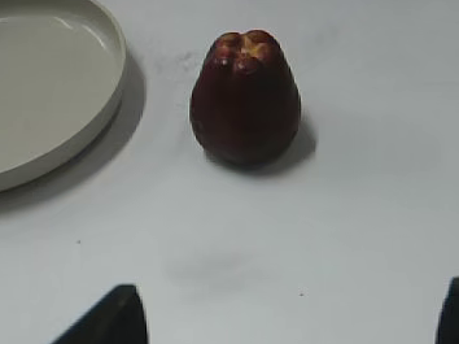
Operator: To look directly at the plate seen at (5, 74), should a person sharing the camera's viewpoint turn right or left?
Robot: left
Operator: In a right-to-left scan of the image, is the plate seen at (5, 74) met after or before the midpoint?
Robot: after
